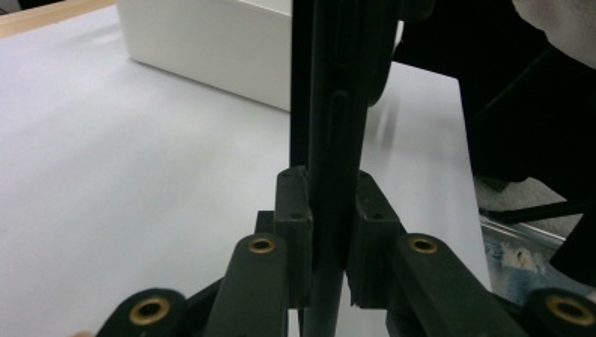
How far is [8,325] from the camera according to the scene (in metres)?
0.15

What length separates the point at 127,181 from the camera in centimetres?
22.7

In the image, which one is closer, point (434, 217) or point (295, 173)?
point (295, 173)

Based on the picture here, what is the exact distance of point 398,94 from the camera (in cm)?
42.3

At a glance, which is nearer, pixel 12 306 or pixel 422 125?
pixel 12 306

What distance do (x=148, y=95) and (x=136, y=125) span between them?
5.0cm

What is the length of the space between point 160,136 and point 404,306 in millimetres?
250

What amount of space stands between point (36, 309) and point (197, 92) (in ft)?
0.76

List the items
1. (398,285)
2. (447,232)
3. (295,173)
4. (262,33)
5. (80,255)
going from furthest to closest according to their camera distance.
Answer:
(262,33)
(447,232)
(80,255)
(295,173)
(398,285)

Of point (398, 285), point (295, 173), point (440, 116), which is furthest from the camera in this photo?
point (440, 116)

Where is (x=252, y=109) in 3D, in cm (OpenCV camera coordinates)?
(-4.6, -6.0, 32.8)

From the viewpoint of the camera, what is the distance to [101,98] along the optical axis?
11.55 inches

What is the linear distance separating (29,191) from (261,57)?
0.20m

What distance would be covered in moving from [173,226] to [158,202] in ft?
0.08

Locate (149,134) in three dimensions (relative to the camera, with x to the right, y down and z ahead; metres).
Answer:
(-0.123, -0.028, 0.269)

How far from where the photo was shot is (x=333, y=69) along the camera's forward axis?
6.7 cm

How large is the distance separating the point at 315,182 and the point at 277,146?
8.36 inches

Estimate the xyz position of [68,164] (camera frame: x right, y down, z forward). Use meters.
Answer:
(-0.163, -0.003, 0.228)

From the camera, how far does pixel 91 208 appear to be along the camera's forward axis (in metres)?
0.20

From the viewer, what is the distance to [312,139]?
0.08m

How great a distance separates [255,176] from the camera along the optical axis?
25.6cm

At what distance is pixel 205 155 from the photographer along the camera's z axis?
26.4 cm

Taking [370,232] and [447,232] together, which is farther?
[447,232]
